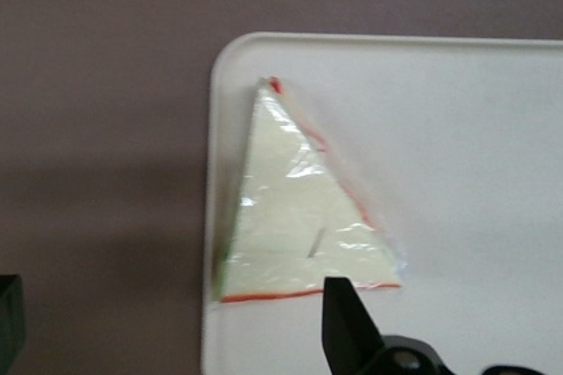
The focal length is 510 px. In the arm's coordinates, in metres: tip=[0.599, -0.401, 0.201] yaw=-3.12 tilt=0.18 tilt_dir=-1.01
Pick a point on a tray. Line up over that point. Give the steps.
Tray: at (500, 190)
Going straight down, the gripper lands at: (221, 190)
Error right in the picture ≈ 0.189 m
Error up in the picture ≈ 0.001 m
Picture right, in the arm's axes = (cos(yaw), sin(yaw)) = (cos(-3.12), sin(-3.12)) = (-1.000, -0.022)
Picture up, in the arm's axes = (-sin(yaw), cos(yaw)) = (0.022, -1.000)
Move = error right × picture right + error up × picture up = 0.189 × (-1.000, -0.022) + 0.001 × (0.022, -1.000) = (-0.189, -0.005) m
Goal = tip + move = (0.599, -0.401) + (-0.189, -0.005) = (0.410, -0.406) m
Length of the move = √((-0.189)² + (-0.005)²) = 0.189 m
Already lined up (within 0.02 m)? 0.189 ≥ 0.02, so no
